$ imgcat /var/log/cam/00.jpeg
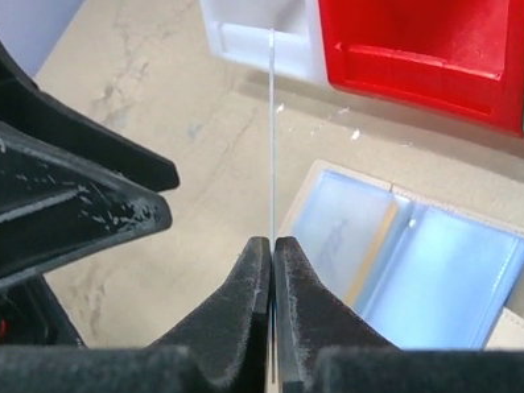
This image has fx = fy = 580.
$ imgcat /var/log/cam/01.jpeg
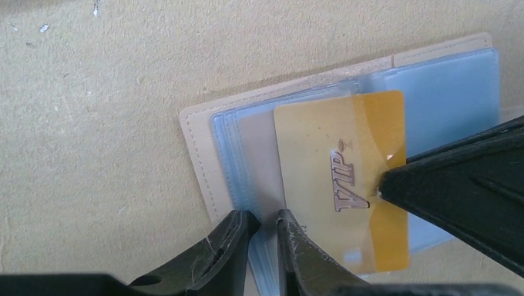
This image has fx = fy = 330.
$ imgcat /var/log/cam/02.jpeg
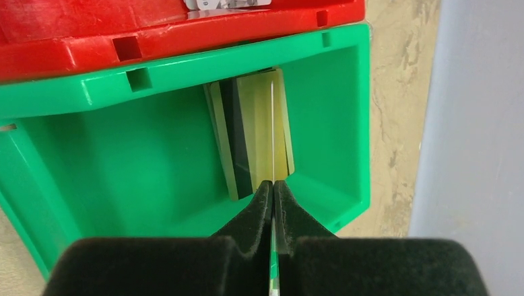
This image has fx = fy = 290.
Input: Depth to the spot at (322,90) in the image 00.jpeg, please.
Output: 0.376 metres
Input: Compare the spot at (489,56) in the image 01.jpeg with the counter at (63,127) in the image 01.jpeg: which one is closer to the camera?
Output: The counter at (63,127) in the image 01.jpeg
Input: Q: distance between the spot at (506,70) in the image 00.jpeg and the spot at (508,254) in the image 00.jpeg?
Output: 0.079 metres
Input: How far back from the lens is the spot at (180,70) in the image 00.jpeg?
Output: 0.493 metres
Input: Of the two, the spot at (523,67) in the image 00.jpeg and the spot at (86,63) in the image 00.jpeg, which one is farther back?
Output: The spot at (86,63) in the image 00.jpeg
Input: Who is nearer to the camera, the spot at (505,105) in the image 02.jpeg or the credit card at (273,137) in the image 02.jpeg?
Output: The credit card at (273,137) in the image 02.jpeg
